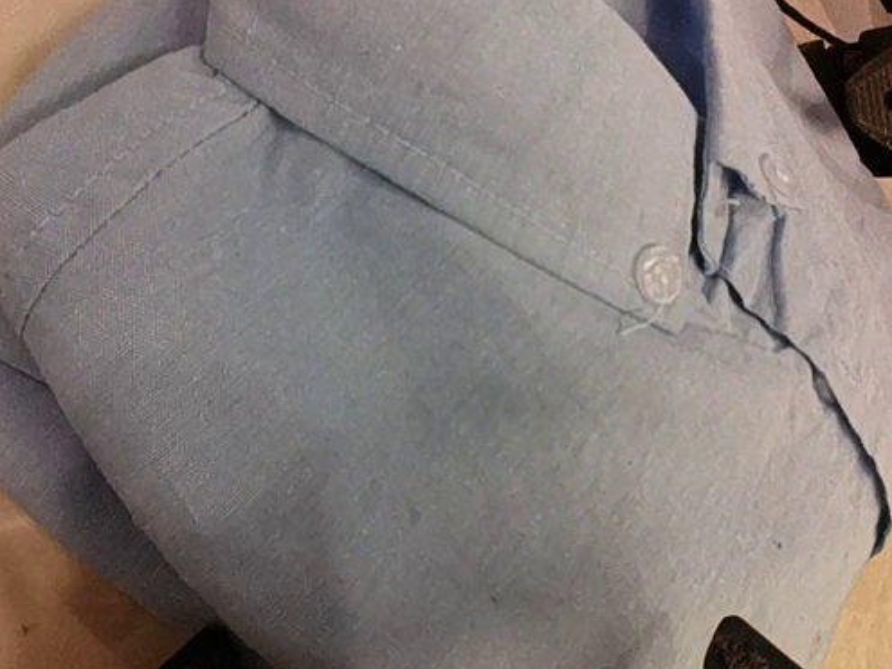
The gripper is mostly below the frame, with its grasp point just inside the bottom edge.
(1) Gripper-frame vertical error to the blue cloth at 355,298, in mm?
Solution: The gripper should go 50 mm up.
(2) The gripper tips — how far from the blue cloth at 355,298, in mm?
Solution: About 61 mm from the blue cloth at 355,298.
